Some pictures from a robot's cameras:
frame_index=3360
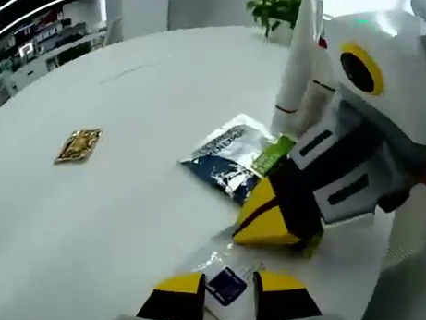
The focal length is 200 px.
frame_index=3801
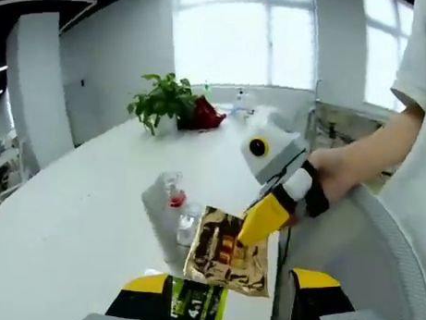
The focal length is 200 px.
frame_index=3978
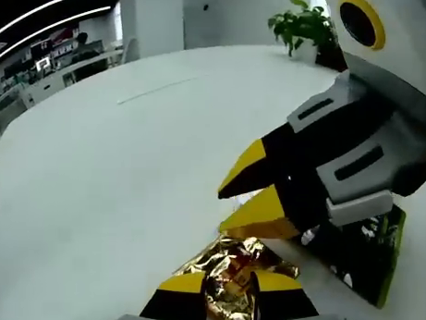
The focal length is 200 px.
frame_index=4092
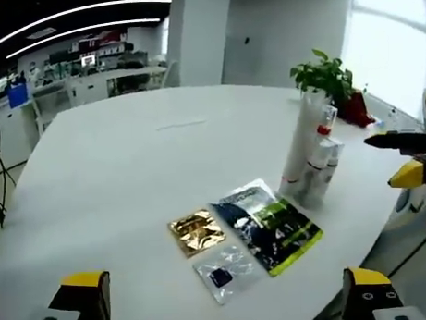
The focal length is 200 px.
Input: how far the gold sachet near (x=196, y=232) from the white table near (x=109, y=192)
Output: 0.183 m
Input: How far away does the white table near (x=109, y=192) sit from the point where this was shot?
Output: 0.321 m
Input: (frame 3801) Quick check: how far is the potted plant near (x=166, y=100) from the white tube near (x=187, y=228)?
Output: 0.798 m
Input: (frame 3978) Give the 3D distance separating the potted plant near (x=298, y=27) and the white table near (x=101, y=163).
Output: 0.929 m
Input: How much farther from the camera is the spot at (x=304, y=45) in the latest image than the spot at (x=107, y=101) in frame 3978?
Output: 1.801 m
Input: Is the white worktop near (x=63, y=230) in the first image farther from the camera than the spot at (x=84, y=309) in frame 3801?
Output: no
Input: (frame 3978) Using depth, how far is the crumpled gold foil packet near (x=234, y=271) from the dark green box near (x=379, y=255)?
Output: 0.129 m
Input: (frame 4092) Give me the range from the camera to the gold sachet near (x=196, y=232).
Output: 0.261 m
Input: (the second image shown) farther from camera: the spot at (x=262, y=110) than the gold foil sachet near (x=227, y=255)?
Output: yes
